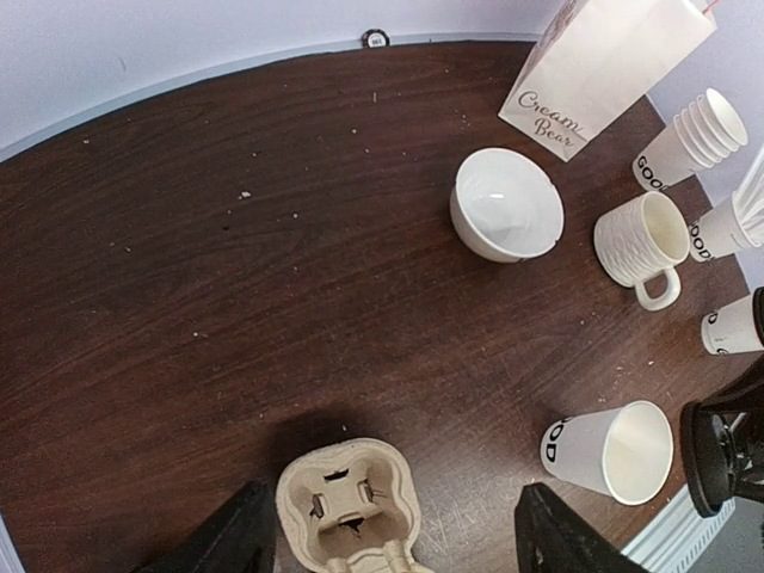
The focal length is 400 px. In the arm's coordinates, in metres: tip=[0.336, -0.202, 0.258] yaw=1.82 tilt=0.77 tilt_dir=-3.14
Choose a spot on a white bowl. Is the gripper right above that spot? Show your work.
White bowl: pixel (507, 202)
Where the gripper would land: (333, 453)
Error right in the image ≈ 0.173 m
Error up in the image ≈ 0.246 m
Image right, in the arm's axes = (cos(yaw), sin(yaw)) = (cos(1.82), sin(1.82)) = (-0.247, 0.969)
Image up, in the arm's axes = (-sin(yaw), cos(yaw)) = (-0.969, -0.247)
Move = error right × image right + error up × image up = 0.173 × (-0.247, 0.969) + 0.246 × (-0.969, -0.247) = (-0.281, 0.107) m
Target = tip + move = (0.336, -0.202) + (-0.281, 0.107) = (0.055, -0.095) m
Length of the move = √((-0.281)² + 0.107²) = 0.301 m
Lined up (within 0.02 m)? 0.301 ≥ 0.02, so no
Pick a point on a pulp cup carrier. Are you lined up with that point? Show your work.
Pulp cup carrier: pixel (349, 511)
Where the gripper would land: (333, 453)
Error right in the image ≈ 0.018 m
Error up in the image ≈ -0.055 m
Image right, in the arm's axes = (cos(yaw), sin(yaw)) = (cos(1.82), sin(1.82)) = (-0.247, 0.969)
Image up, in the arm's axes = (-sin(yaw), cos(yaw)) = (-0.969, -0.247)
Move = error right × image right + error up × image up = 0.018 × (-0.247, 0.969) + (-0.055) × (-0.969, -0.247) = (0.049, 0.031) m
Target = tip + move = (0.336, -0.202) + (0.049, 0.031) = (0.385, -0.171) m
Length of the move = √(0.049² + 0.031²) = 0.058 m
Lined up (within 0.02 m)? 0.058 ≥ 0.02, so no
